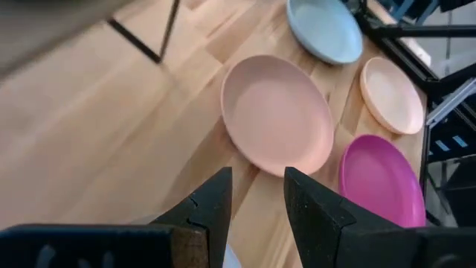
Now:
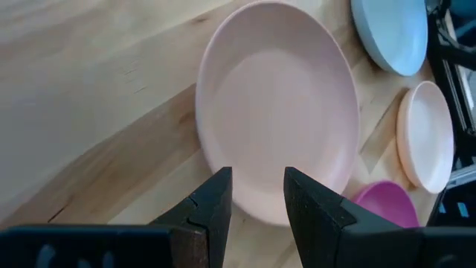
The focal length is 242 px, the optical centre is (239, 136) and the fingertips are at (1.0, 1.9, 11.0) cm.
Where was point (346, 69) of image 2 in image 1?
[306, 77]
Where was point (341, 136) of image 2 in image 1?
[317, 122]
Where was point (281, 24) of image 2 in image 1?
[256, 67]
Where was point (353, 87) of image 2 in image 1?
[316, 87]
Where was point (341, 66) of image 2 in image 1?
[302, 77]
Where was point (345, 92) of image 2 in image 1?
[311, 92]
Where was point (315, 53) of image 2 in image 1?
[283, 75]
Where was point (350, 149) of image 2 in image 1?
[327, 128]
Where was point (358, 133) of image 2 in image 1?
[329, 116]
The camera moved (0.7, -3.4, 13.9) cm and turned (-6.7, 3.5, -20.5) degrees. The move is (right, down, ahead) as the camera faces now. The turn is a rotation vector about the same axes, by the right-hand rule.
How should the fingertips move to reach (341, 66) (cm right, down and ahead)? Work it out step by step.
In image 1: (302, 77)
Lens distortion: small
Corrected for the turn = (302, 77) rotated by (6.7, -3.5, 20.5) degrees = (310, 72)
Disparity in x = 310 − 341 = -31 px
Pixels from centre = 310 − 239 = 71 px
Depth = (focal length × move right − pixels from centre × move ahead) / disparity = (242 × 0.7 − 71 × 13.9) / (-31) = (169.4 − 986.9) / (-31) = -817.5 / (-31) = 26.4 cm
Right of the camera ≈ 11.3 cm
Down from the camera ≈ -7.7 cm
Offset = (right, down, depth) − fingertips = (11.3, -7.7, 26.4) − (1.0, 1.9, 11.0) = (10.3, -9.6, 15.4) cm
Would closing now pinch that exact spot? no
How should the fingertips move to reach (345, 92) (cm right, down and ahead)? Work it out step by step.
In image 1: (311, 92)
Lens distortion: small
Corrected for the turn = (311, 92) rotated by (6.7, -3.5, 20.5) degrees = (313, 90)
Disparity in x = 313 − 345 = -32 px
Pixels from centre = 313 − 239 = 74 px
Depth = (focal length × move right − pixels from centre × move ahead) / disparity = (242 × 0.7 − 74 × 13.9) / (-32) = (169.4 − 1028.6) / (-32) = -859.2 / (-32) = 26.9 cm
Right of the camera = (x − centre x) × depth / focal length = (345 − 239) × 26.9 / 242 = 11.8 cm
Down from the camera = (y − centre y) × depth / focal length = (92 − 136) × 26.9 / 242 = -4.9 cm
Offset = (right, down, depth) − fingertips = (11.8, -4.9, 26.9) − (1.0, 1.9, 11.0) = (10.8, -6.8, 15.9) cm
Would closing now pinch that exact spot? no
